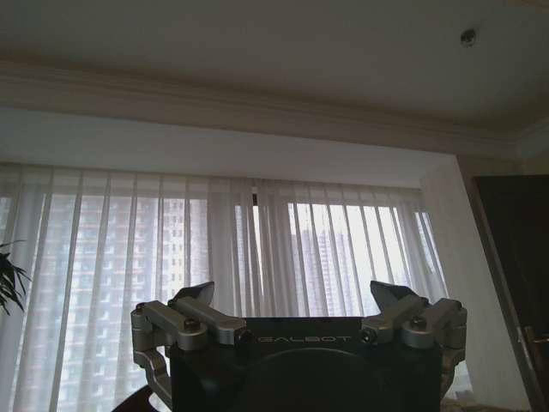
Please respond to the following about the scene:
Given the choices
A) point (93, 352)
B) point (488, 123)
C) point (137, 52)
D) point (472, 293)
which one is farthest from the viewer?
point (488, 123)

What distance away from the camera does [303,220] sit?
2953 millimetres

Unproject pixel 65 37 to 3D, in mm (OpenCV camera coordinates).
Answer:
(-988, -805, 1573)

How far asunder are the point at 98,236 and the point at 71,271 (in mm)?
281

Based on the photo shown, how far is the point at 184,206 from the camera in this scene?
8.614 ft

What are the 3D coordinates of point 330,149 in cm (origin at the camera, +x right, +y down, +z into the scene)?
(37.1, -40.8, 231.7)

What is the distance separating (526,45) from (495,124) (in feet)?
2.98

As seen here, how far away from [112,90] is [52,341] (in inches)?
61.35

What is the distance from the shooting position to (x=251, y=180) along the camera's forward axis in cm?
291.5

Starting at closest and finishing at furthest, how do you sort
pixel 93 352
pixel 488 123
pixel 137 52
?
pixel 137 52
pixel 93 352
pixel 488 123

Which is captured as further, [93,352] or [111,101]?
[93,352]

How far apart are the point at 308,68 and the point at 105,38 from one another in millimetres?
1038

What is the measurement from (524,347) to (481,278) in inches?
18.15

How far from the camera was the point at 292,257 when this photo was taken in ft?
9.19

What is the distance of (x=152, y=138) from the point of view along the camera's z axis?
202.5cm

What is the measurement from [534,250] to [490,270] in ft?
1.00

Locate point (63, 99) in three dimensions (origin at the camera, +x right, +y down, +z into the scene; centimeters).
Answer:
(-109.5, -56.3, 173.0)

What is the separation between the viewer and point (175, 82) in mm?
1919

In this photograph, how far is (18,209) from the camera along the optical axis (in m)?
2.27

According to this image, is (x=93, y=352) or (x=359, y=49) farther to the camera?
(x=93, y=352)

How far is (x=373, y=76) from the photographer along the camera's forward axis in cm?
200.6

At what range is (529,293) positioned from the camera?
6.790 feet
